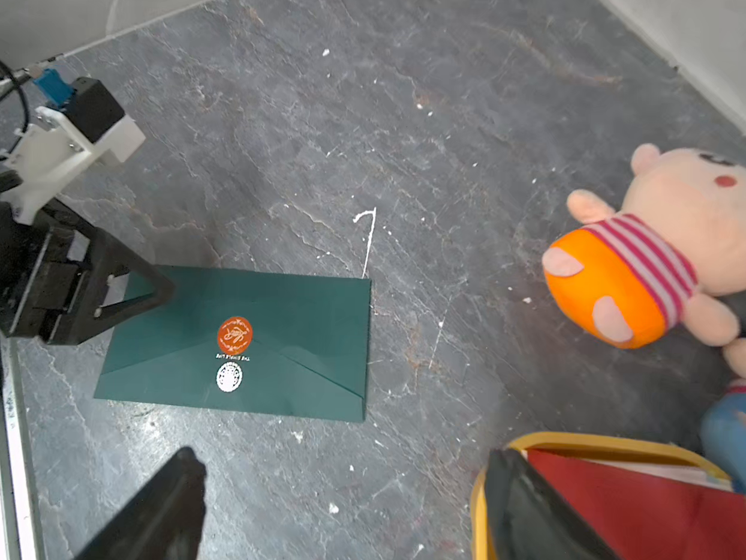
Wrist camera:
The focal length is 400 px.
Is the fingertip distance to the red envelope seen at [671, 523] shorter than 5.1in? Return a boolean.
Answer: False
